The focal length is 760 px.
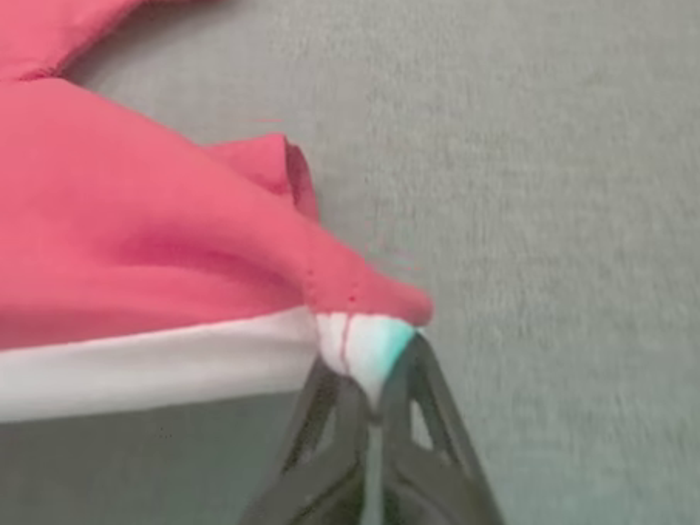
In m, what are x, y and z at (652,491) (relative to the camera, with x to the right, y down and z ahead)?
(0.068, 0.051, 0.166)

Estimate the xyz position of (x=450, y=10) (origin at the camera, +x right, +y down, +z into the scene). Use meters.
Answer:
(0.039, -0.098, 0.299)

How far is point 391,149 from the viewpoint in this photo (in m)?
0.24

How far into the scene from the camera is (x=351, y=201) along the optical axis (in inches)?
8.84

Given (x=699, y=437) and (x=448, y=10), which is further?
(x=448, y=10)

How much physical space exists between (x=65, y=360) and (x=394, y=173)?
13.1 centimetres

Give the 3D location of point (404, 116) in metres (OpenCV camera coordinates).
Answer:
(0.018, -0.047, 0.250)

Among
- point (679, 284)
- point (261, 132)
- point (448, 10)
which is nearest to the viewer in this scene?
point (679, 284)

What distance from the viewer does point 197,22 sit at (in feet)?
0.97

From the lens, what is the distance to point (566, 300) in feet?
0.66

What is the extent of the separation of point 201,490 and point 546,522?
3.02 inches

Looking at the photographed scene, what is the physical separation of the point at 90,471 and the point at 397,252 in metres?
0.10

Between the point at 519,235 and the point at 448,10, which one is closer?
the point at 519,235

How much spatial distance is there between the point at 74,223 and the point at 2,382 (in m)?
0.06

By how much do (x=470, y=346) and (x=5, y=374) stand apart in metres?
0.11

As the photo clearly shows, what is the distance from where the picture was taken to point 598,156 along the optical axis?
0.23 m

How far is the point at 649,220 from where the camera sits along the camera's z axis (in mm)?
218

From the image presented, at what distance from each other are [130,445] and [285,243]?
7.5 cm

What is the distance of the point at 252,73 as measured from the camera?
0.883ft

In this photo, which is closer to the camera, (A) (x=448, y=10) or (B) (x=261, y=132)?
(B) (x=261, y=132)

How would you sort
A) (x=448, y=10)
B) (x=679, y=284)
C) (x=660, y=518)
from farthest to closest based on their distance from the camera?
(x=448, y=10) → (x=679, y=284) → (x=660, y=518)

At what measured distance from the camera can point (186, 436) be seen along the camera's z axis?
178 millimetres

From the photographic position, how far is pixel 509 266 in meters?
0.21
